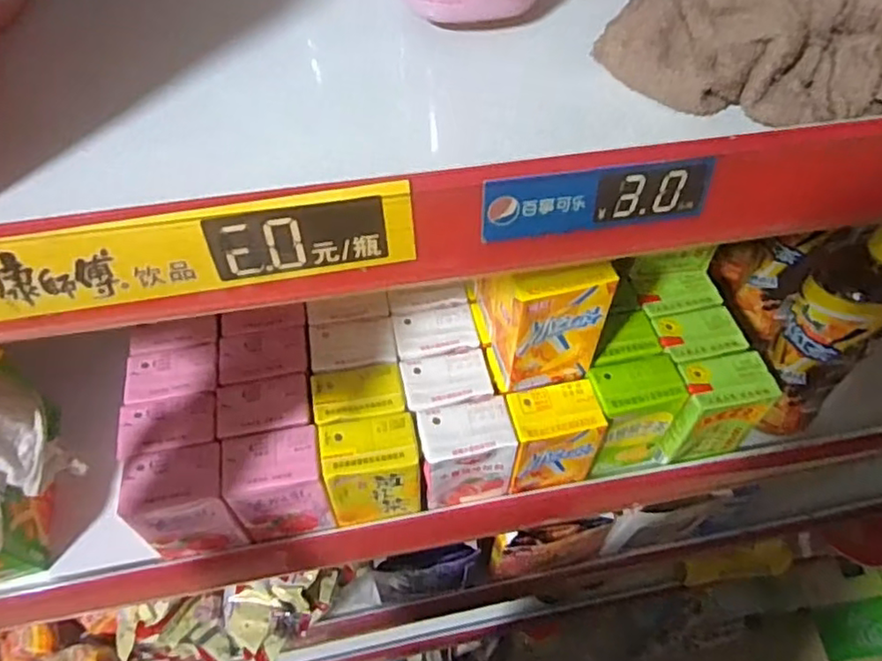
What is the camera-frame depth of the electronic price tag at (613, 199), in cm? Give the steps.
Opposite edges: (481, 213), (709, 187)
True size across the view ~ 7.7 cm
Size in the image = sqrt((709 - 481)**2 + (213 - 187)**2) = 229 px
Focal length ~ 640 px
Depth = focal length * true size / size in the image = 640 * 7.7 / 229 = 21.5 cm
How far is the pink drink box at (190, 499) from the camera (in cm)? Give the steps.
Opposite edges: (123, 466), (247, 543)
True size across the view ~ 10.4 cm
Size in the image = sqrt((247 - 123)**2 + (543 - 466)**2) = 146 px
Depth = focal length * true size / size in the image = 640 * 10.4 / 146 = 45.6 cm
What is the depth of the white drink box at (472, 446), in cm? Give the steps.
Opposite edges: (423, 461), (517, 442)
True size across the view ~ 7.2 cm
Size in the image = sqrt((517 - 423)**2 + (461 - 442)**2) = 96 px
Depth = focal length * true size / size in the image = 640 * 7.2 / 96 = 48.0 cm
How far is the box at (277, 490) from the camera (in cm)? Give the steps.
Opposite edges: (264, 433), (283, 537)
True size across the view ~ 7.7 cm
Size in the image = sqrt((283 - 264)**2 + (537 - 433)**2) = 106 px
Depth = focal length * true size / size in the image = 640 * 7.7 / 106 = 46.5 cm
